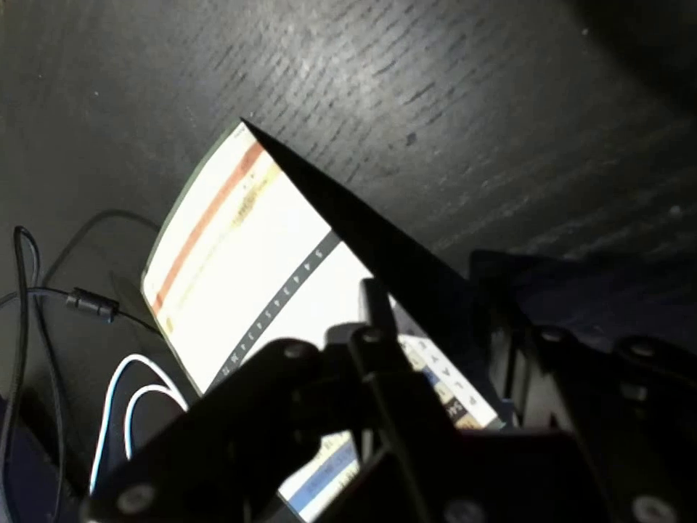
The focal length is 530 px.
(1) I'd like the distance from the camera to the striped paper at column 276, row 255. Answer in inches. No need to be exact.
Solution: Roughly 8 in
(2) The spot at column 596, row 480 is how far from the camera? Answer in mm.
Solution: Roughly 79 mm
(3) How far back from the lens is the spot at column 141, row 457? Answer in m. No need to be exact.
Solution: Roughly 0.09 m
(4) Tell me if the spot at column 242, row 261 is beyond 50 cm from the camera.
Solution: No
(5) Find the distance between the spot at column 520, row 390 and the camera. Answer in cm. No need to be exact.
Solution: Roughly 13 cm
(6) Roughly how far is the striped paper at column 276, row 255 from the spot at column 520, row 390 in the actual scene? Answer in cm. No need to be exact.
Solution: Roughly 10 cm
